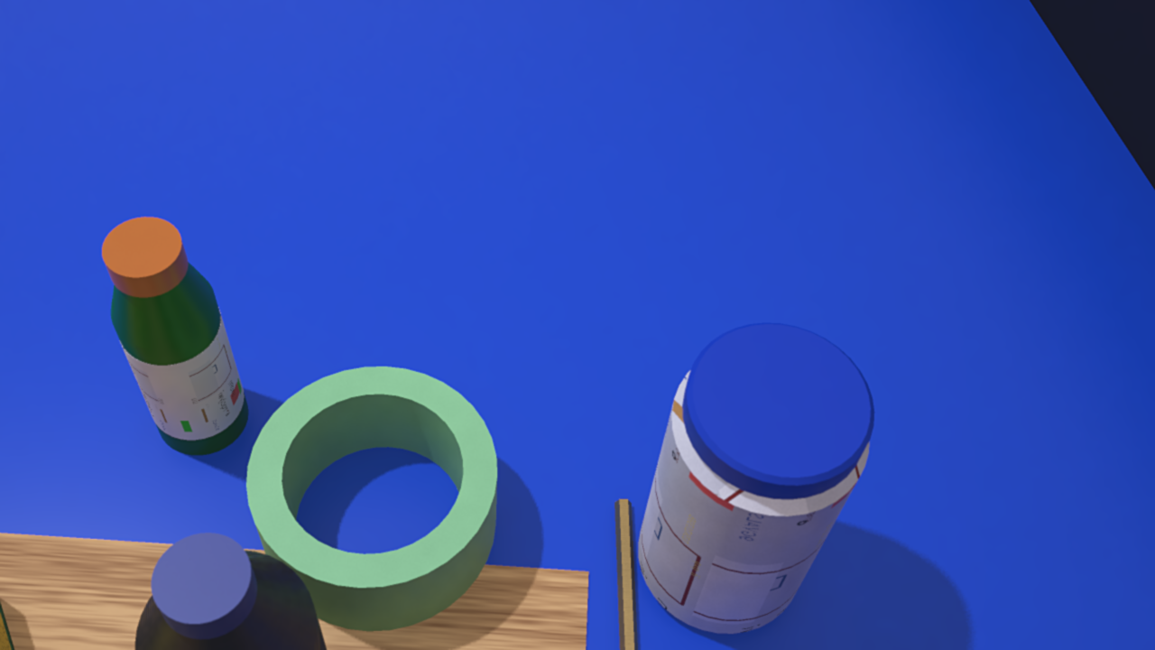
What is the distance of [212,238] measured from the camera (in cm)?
64.2

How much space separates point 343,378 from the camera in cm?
54.2

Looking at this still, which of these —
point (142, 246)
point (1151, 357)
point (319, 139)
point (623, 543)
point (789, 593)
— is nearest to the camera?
point (142, 246)

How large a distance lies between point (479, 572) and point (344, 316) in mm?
157

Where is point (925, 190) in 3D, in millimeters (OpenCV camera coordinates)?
(198, -77, 696)

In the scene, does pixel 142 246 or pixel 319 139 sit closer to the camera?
pixel 142 246

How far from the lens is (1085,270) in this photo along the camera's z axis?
0.670 m

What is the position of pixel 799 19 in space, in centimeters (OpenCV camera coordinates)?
(14.1, -19.3, 77.2)

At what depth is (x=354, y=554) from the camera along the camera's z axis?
1.623ft

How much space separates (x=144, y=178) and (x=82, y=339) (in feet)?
0.349

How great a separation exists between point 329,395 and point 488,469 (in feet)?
0.258

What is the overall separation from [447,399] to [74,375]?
0.631 ft

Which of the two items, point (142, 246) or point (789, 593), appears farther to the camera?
point (789, 593)

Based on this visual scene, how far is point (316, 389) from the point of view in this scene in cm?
53.7

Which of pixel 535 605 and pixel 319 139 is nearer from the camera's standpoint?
pixel 535 605

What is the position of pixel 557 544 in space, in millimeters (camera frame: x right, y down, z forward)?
(-9, 100, 556)

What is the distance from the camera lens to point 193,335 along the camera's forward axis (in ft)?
1.639

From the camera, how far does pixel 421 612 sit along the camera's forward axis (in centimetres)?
52.2

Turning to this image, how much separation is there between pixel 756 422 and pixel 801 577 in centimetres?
10.6

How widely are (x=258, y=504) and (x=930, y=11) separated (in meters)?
0.532

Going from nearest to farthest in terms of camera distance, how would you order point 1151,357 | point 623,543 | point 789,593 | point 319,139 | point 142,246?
point 142,246, point 789,593, point 623,543, point 1151,357, point 319,139

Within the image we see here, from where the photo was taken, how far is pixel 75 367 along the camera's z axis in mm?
592

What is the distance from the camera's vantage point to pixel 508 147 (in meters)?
0.693
